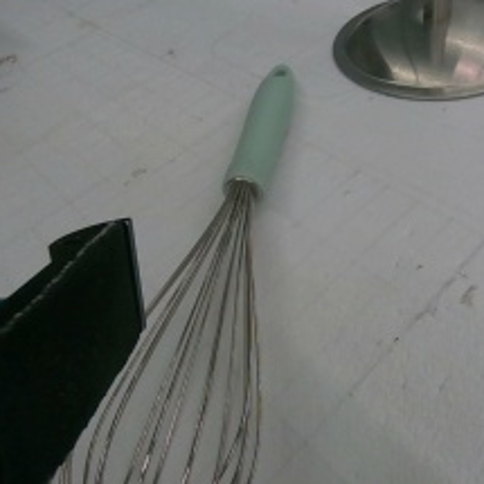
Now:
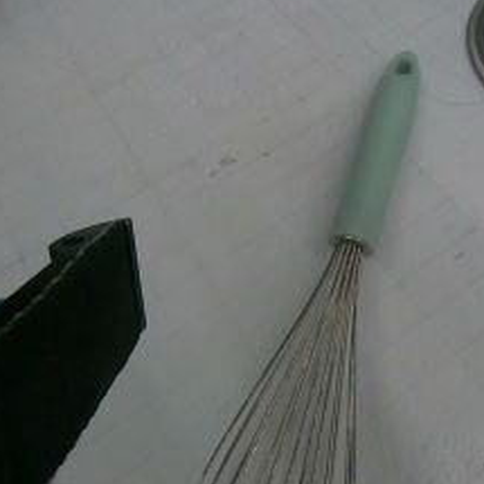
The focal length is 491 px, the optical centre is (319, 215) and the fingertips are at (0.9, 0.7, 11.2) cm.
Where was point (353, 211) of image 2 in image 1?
[241, 161]
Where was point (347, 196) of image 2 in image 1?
[237, 154]
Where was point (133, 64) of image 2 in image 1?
[54, 126]
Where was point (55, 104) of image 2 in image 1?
out of view
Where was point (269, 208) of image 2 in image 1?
[175, 195]
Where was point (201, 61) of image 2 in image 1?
[113, 113]
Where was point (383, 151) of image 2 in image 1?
[265, 123]
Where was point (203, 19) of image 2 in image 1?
[115, 86]
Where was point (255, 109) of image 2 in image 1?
[161, 133]
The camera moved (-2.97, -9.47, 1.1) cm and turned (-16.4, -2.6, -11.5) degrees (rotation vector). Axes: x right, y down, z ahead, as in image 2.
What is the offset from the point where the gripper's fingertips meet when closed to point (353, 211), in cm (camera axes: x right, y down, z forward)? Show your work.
Same point in image 1: (241, 161)
Lens distortion: small
Corrected for the turn = (241, 161) rotated by (16.4, 2.6, 11.5) degrees = (286, -2)
Parallax in y = -2 - 211 = -213 px
Pixels from centre = -2 - 215 = -217 px
Depth = (focal length × move down - pixels from centre × move ahead) / parallax = (491 × (-9.47) - (-217) × 1.1) / (-213) = (-4649.77 - (-238.7)) / (-213) = -4411.07 / (-213) = 20.7 cm
Right of the camera = (x - centre x) × depth / focal length = (353 - 319) × 20.7 / 491 = 1.4 cm
Down from the camera = (y - centre y) × depth / focal length = (211 - 215) × 20.7 / 491 = -0.2 cm
Offset = (right, down, depth) - fingertips = (1.4, -0.2, 20.7) - (0.9, 0.7, 11.2) = (0.5, -0.9, 9.5) cm
Would closing now pinch that exact spot? no
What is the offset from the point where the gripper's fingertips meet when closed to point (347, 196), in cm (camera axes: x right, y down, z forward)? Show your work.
Same point in image 1: (237, 154)
Lens distortion: small
Corrected for the turn = (237, 154) rotated by (16.4, 2.6, 11.5) degrees = (283, -11)
Parallax in y = -11 - 196 = -207 px
Pixels from centre = -11 - 215 = -226 px
Depth = (focal length × move down - pixels from centre × move ahead) / parallax = (491 × (-9.47) - (-226) × 1.1) / (-207) = (-4649.77 - (-248.6)) / (-207) = -4401.17 / (-207) = 21.3 cm
Right of the camera = (x - centre x) × depth / focal length = (347 - 319) × 21.3 / 491 = 1.2 cm
Down from the camera = (y - centre y) × depth / focal length = (196 - 215) × 21.3 / 491 = -0.8 cm
Offset = (right, down, depth) - fingertips = (1.2, -0.8, 21.3) - (0.9, 0.7, 11.2) = (0.3, -1.5, 10.1) cm
Would closing now pinch that exact spot? no
